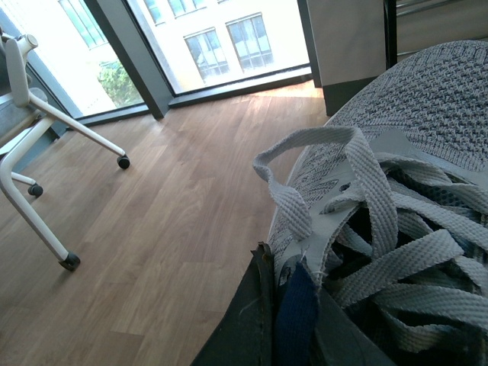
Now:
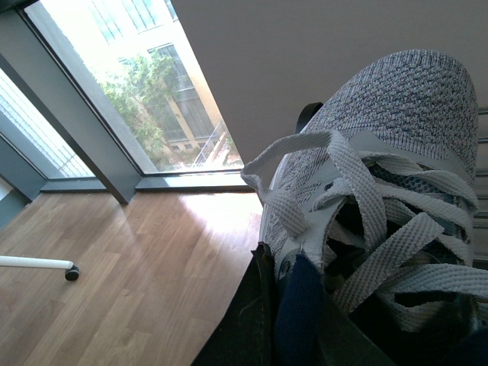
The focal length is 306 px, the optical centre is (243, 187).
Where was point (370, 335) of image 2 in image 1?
on the gripper
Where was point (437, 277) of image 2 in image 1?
on the gripper
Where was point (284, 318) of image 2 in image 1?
on the gripper
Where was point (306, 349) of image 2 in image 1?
on the gripper
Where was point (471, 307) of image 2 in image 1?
on the gripper
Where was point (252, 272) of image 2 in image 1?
on the gripper
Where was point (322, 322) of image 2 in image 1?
on the gripper
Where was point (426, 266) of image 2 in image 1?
on the gripper
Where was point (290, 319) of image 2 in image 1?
on the gripper
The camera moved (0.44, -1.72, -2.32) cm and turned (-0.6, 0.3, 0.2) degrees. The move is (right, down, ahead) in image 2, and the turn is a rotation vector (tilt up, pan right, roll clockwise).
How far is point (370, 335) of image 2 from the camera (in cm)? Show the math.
Match in image 1: it moves with the camera, so can't triangulate
Estimated depth: about 9.1 cm
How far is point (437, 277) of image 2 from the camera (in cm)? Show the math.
Match in image 1: it moves with the camera, so can't triangulate
Estimated depth: about 8.2 cm
